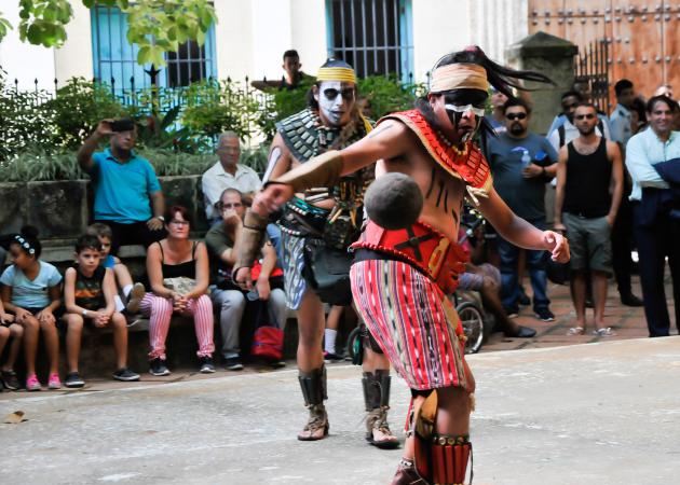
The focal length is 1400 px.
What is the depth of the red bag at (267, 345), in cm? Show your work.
Opposite edges: (268, 325), (268, 359)
True span ~ 24.7 cm
Span in the image = 359 - 325 = 34 px
Distance from the camera = focal length * true span / span in the image = 1400 * 24.7 / 34 = 1017.1 cm
